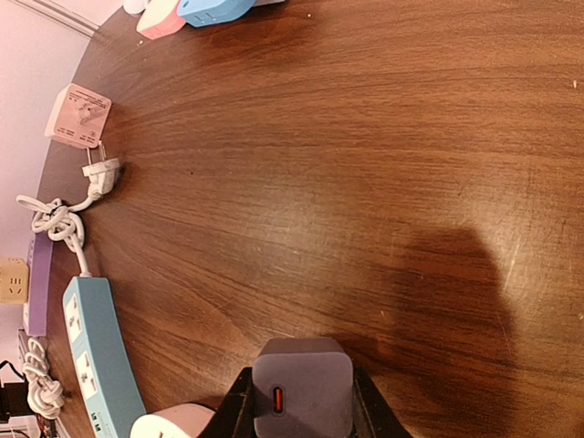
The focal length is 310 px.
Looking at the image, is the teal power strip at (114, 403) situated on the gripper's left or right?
left

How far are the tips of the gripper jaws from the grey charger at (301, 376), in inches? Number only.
0.7

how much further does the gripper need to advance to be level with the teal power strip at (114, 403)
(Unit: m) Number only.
0.035

